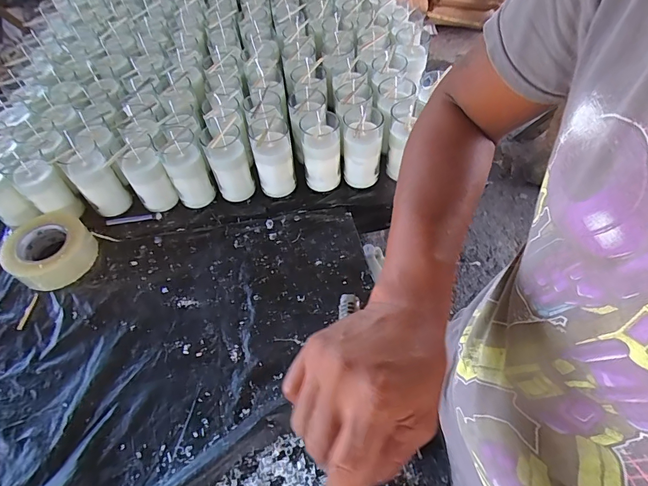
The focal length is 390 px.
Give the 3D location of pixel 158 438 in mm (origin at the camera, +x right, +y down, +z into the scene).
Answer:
(-217, 256, 508)

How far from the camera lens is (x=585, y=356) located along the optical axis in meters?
0.243

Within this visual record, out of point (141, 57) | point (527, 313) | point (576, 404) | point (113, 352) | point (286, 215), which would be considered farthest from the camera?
point (141, 57)

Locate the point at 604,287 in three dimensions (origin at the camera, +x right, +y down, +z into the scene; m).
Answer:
(0.164, 0.026, 0.227)

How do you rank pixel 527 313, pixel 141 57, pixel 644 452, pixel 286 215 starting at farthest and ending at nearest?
pixel 141 57 > pixel 286 215 > pixel 527 313 > pixel 644 452

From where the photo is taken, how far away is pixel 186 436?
0.506 m

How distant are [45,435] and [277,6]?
3.026ft

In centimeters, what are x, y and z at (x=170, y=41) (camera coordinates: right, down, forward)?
(-32.1, -42.1, 81.3)

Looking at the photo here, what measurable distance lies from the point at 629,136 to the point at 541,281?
10.6 centimetres

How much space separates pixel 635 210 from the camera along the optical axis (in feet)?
0.664

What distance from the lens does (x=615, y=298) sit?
22.2cm

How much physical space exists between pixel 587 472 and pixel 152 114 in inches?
28.88

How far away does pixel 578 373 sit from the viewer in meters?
0.245

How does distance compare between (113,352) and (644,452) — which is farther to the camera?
(113,352)

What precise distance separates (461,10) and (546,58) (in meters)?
2.553

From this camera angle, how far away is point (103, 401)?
0.535 m

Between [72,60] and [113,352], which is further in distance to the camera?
[72,60]

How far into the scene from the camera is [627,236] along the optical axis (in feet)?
0.686

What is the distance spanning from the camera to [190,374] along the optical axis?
1.809ft

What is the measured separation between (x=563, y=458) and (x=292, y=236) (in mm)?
495

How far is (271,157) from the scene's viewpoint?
0.640 metres

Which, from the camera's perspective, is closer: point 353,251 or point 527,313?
point 527,313

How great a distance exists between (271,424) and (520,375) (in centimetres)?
33.4
